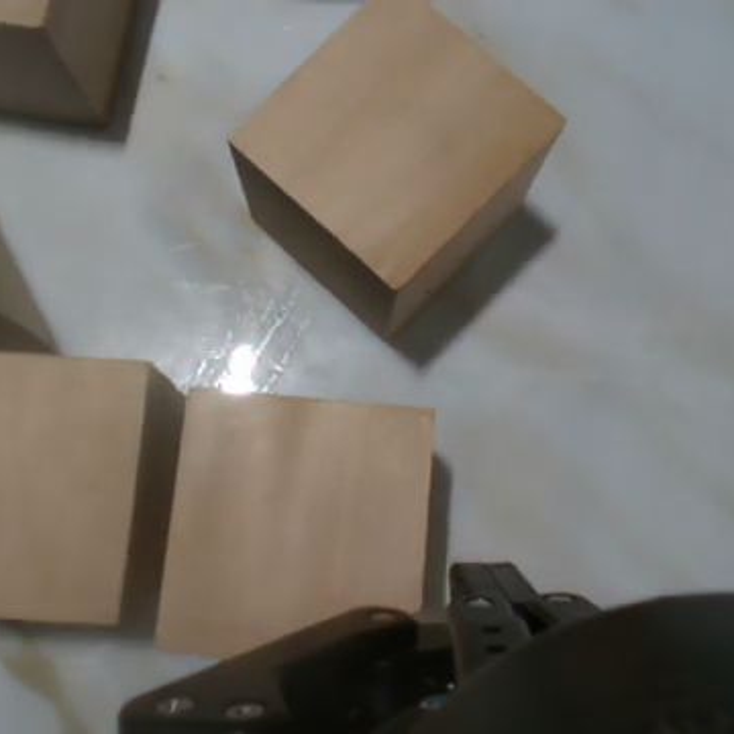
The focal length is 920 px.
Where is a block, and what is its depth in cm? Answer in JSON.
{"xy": [390, 149], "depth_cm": 22.2}
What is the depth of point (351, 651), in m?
0.129
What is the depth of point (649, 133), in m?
0.282
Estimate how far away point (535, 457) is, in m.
0.265
